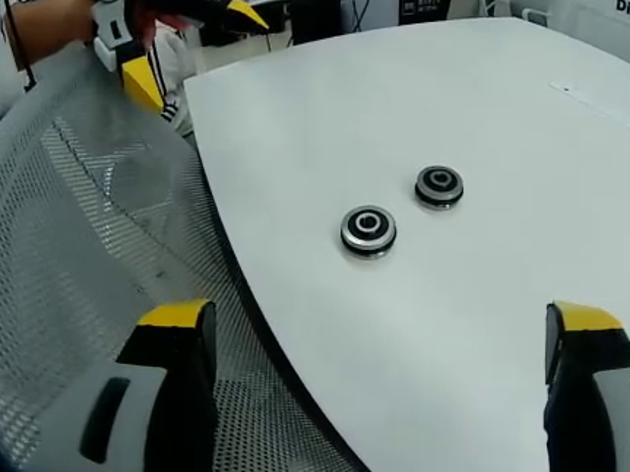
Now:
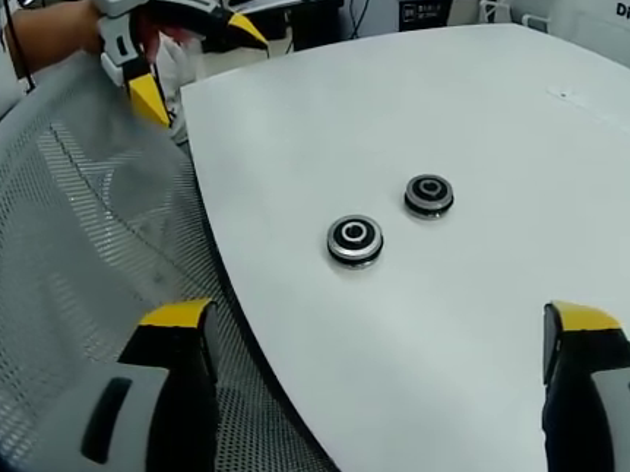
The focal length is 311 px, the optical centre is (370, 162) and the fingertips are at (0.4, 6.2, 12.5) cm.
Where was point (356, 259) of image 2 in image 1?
[370, 249]
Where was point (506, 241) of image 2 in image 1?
[514, 232]
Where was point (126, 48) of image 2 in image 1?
[120, 32]
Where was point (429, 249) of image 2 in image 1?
[439, 240]
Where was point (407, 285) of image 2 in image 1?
[417, 278]
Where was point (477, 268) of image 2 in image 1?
[487, 258]
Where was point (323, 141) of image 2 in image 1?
[331, 133]
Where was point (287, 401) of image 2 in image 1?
[304, 392]
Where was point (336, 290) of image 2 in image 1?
[350, 280]
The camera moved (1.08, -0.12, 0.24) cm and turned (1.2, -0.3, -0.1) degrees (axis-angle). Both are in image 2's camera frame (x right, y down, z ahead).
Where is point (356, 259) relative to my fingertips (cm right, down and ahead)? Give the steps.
Same point in image 1: (370, 249)
Lens distortion: small
With the camera's turn undone = (370, 249) rotated by (-1.2, 0.3, 0.1) degrees = (371, 256)
Disparity in x = 371 - 356 = 15 px
Pixels from centre = 371 - 370 = 1 px
Depth = (focal length × move right - pixels from centre × move ahead) / disparity = (311 × 1.08 - 1 × 0.24) / 15 = (335.88 - 0.24) / 15 = 335.64 / 15 = 22.4 cm
Right of the camera ≈ -1.0 cm
Down from the camera ≈ 7.2 cm
From the fingertips = (right, down, depth) - fingertips = (-1.0, 7.2, 22.4) - (0.4, 6.2, 12.5) = (-1.4, 1.0, 9.9) cm
If I closed now, would that point be between the fingertips? no
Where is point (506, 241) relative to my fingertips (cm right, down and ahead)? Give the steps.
Same point in image 1: (514, 232)
Lens distortion: too large to triangulate
Depth by eye ≈ 24.1 cm
Right of the camera ≈ 11.6 cm
Down from the camera ≈ 6.8 cm
From the fingertips = (right, down, depth) - fingertips = (11.6, 6.8, 24.1) - (0.4, 6.2, 12.5) = (11.2, 0.6, 11.6) cm
If I closed now, would that point be between the fingertips? no
